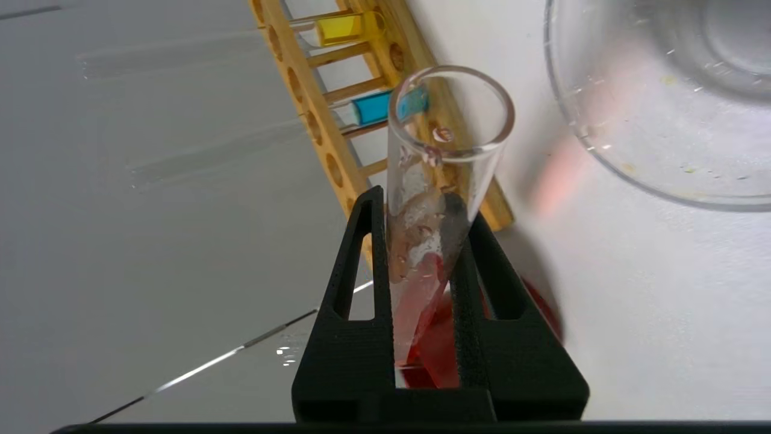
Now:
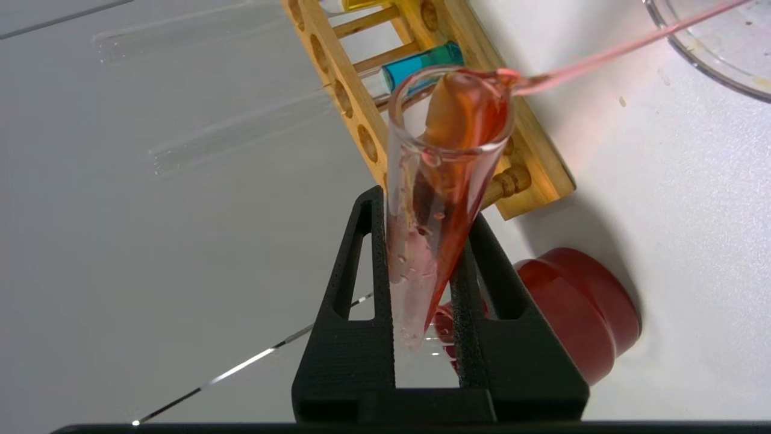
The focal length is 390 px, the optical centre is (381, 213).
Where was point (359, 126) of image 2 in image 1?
[327, 154]
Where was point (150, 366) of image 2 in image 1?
[101, 370]
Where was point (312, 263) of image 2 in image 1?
[273, 272]
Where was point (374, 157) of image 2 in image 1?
[340, 182]
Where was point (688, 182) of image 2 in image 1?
[598, 225]
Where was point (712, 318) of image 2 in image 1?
[614, 337]
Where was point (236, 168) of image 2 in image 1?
[202, 175]
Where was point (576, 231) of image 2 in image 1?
[513, 257]
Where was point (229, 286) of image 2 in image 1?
[188, 292]
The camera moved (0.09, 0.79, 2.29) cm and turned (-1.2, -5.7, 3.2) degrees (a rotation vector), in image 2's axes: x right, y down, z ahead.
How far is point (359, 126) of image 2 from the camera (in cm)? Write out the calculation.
In image 1: (327, 154)
Lens distortion: small
Corrected for the turn = (327, 154) rotated by (1.2, 5.7, -3.2) degrees = (363, 148)
Disparity in y = 148 - 126 = 22 px
Pixels from centre = 148 - 213 = -65 px
Depth = (focal length * move down - pixels from centre * move ahead) / disparity = (390 * 0.79 - (-65) * 2.29) / 22 = (308.1 - (-148.85)) / 22 = 456.95 / 22 = 20.8 cm
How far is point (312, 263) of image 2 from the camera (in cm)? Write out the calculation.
In image 1: (273, 272)
Lens distortion: small
Corrected for the turn = (273, 272) rotated by (1.2, 5.7, -3.2) degrees = (317, 267)
Disparity in x = 317 - 312 = 5 px, too small to triangulate
Depth ~ 40.2 cm
